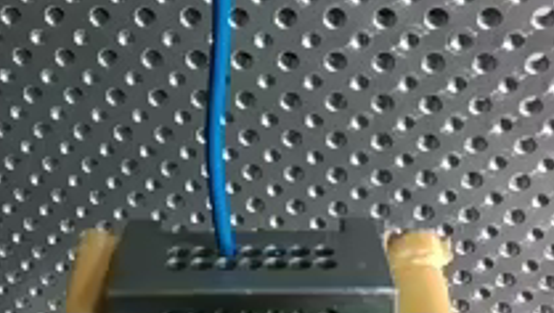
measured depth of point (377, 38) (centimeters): 32.7
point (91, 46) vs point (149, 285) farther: point (91, 46)
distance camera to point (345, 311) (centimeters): 11.3
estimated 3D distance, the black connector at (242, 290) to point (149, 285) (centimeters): 1.3
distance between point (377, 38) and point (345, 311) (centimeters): 22.7
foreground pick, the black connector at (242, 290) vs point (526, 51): black connector at (242, 290)
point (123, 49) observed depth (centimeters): 34.4
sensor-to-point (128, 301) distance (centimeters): 11.2
